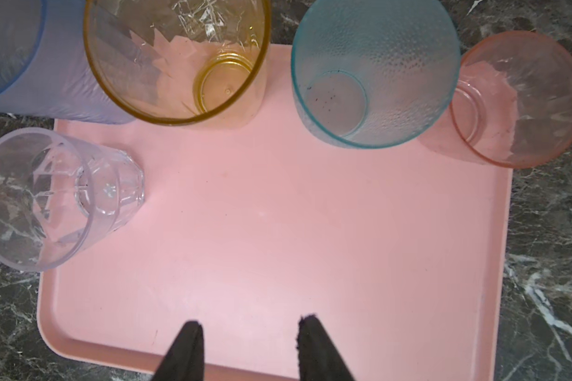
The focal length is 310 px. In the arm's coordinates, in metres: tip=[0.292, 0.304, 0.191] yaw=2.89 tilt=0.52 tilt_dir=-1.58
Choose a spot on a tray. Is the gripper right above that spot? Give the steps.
Tray: at (289, 243)
Spot straight below the gripper: (276, 228)
Offset right in the image ≈ 0.010 m
Offset up in the image ≈ -0.012 m
Image right, in the arm's axes = (cos(yaw), sin(yaw)) = (cos(2.89), sin(2.89)) = (-0.969, 0.249)
Image up, in the arm's axes = (-sin(yaw), cos(yaw)) = (-0.249, -0.969)
Move = offset right × image right + offset up × image up = 0.010 × (-0.969, 0.249) + (-0.012) × (-0.249, -0.969) = (-0.007, 0.014) m
New position = tip + move = (0.292, 0.304) + (-0.007, 0.014) = (0.285, 0.318) m
Length of the move = √((-0.007)² + 0.014²) = 0.016 m
Lined up (within 0.02 m)? 0.016 < 0.02, so yes
